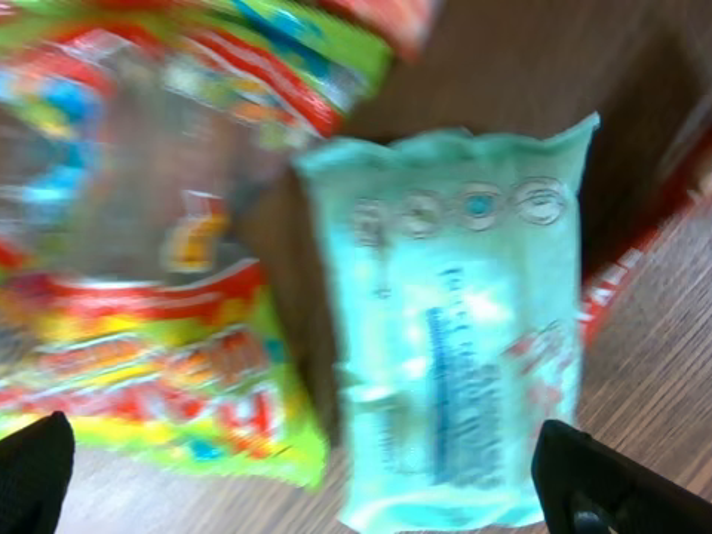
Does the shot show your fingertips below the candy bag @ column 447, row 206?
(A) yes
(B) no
(A)
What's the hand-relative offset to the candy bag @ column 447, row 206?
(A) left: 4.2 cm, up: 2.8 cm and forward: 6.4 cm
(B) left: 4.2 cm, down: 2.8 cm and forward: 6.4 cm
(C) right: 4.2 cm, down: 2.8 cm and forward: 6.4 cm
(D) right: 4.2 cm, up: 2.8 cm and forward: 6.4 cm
(D)
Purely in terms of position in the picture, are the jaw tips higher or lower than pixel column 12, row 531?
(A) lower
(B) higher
(B)
